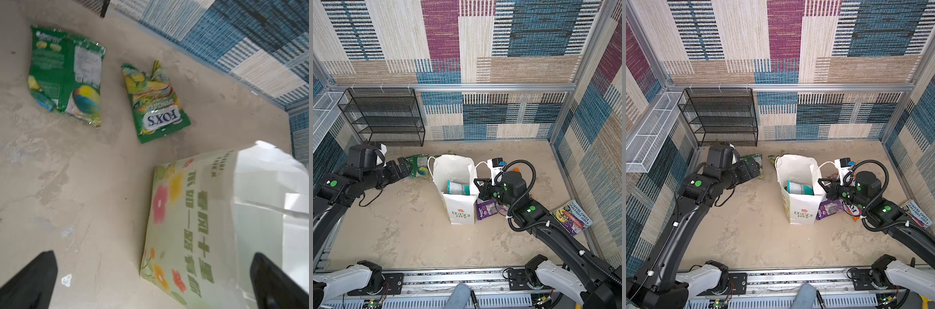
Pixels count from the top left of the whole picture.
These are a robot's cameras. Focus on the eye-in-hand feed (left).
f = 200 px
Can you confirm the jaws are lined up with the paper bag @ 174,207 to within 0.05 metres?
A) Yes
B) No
B)
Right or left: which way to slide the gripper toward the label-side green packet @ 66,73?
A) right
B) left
B)
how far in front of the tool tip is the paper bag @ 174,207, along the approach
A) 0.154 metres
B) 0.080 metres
A)
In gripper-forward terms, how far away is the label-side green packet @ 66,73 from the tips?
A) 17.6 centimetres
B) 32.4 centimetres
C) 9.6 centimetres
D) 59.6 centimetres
B)
